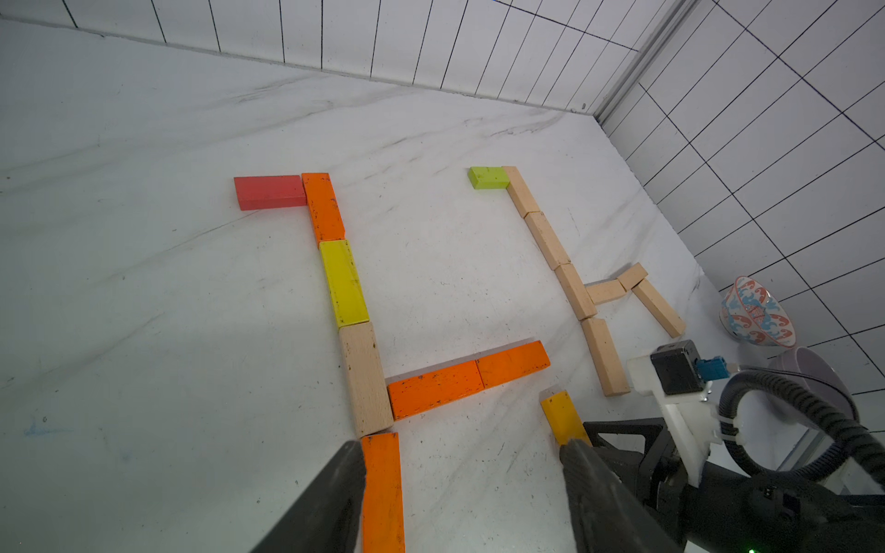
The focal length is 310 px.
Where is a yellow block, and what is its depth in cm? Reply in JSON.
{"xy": [348, 304], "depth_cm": 28.9}
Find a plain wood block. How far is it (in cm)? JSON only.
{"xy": [370, 404], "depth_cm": 25.8}
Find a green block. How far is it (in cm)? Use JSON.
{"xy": [486, 177], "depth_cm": 46.2}
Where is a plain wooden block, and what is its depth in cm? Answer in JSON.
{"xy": [613, 379], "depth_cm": 37.0}
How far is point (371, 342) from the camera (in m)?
0.281
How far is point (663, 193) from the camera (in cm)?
71.2
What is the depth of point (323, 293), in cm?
30.0
